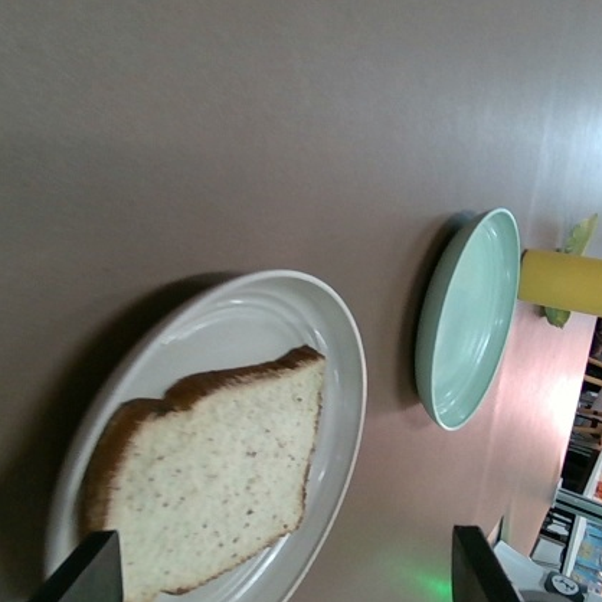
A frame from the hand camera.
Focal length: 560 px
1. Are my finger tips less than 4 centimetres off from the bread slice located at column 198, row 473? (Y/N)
N.
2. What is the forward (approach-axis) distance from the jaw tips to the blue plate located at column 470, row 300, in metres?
About 0.367 metres, forward only.
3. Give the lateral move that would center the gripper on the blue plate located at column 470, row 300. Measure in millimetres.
Looks like 145 millimetres to the right.
